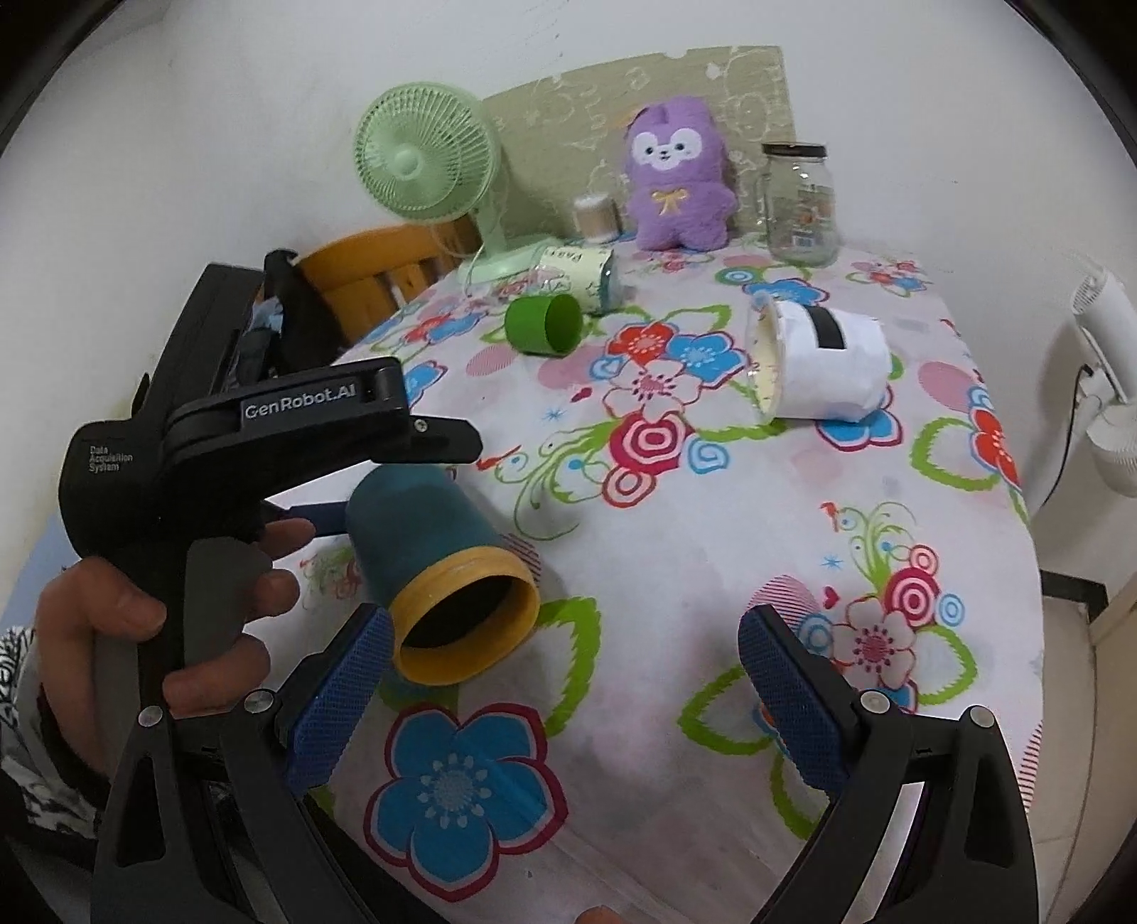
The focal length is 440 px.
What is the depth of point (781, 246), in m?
0.39
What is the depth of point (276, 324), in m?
0.90
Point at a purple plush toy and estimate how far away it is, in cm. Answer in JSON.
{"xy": [681, 200], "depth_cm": 43.2}
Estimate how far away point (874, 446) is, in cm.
20.2
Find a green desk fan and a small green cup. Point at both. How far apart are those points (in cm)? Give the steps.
Green desk fan: pixel (428, 148), depth: about 40.2 cm
Small green cup: pixel (542, 325), depth: about 32.2 cm
Offset across the image: about 33.0 cm
Depth offset = 40.2 - 32.2 = 8.0 cm
Total distance = sqrt(offset across the image^2 + depth offset^2) = sqrt(33.0^2 + 8.0^2) = 34.0 cm
